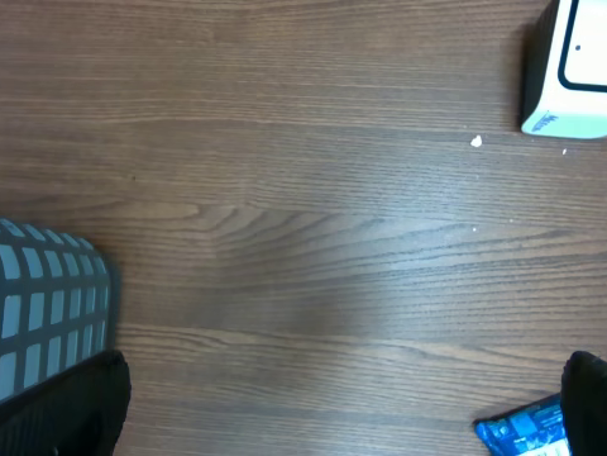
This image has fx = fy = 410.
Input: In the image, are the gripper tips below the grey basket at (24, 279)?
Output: yep
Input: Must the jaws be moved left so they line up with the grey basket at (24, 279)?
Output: yep
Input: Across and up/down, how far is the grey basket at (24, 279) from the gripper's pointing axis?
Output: left by 7.8 in, down by 2.7 in
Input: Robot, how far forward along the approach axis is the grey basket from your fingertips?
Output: 5.7 in
